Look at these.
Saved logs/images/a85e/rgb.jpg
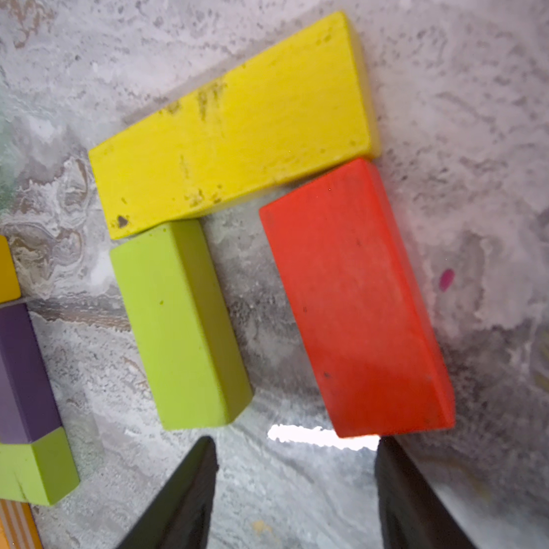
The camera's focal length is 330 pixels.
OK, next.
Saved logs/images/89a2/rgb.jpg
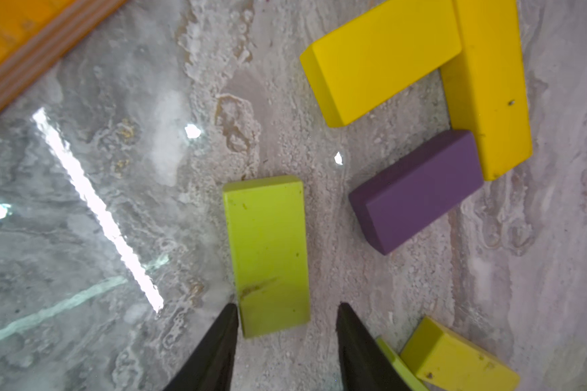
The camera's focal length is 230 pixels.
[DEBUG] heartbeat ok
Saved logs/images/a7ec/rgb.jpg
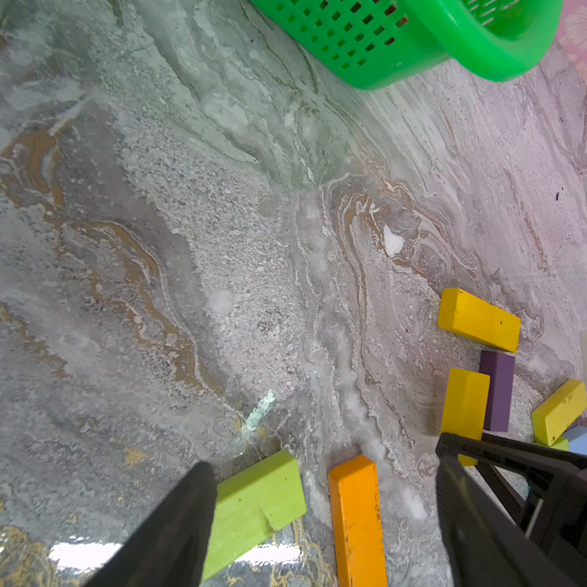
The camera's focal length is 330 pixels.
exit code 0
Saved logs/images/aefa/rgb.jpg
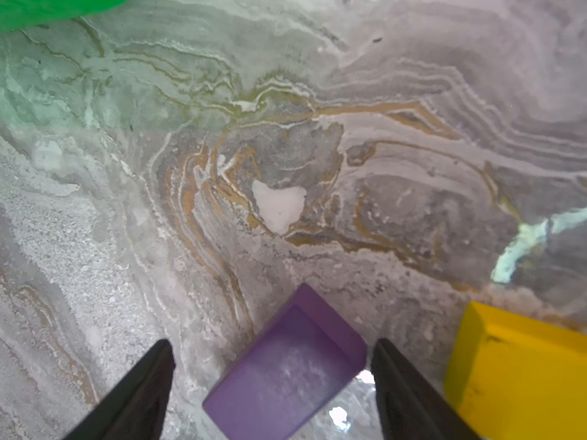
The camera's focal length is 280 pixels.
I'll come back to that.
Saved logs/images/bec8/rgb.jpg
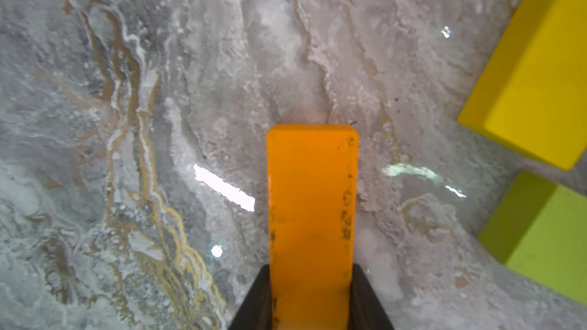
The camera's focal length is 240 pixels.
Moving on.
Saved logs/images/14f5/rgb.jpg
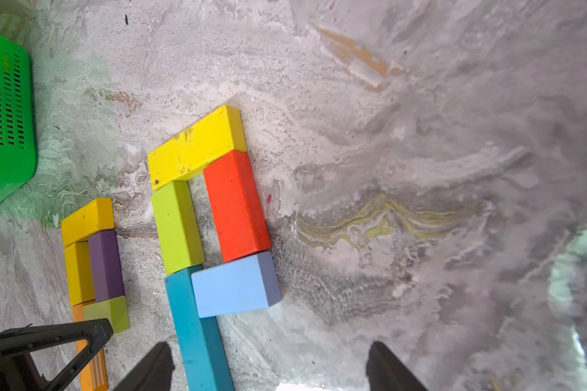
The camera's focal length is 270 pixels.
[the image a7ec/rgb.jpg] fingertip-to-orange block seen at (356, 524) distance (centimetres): 13
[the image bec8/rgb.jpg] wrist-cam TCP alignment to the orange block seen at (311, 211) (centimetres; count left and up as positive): (0, 4)
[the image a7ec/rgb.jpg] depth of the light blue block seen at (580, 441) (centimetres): 35
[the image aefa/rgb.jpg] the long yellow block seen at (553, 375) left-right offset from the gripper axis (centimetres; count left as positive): -7
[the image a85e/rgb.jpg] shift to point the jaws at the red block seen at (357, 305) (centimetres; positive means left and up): (-1, 5)
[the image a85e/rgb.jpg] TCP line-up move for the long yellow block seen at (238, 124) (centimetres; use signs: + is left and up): (1, 8)
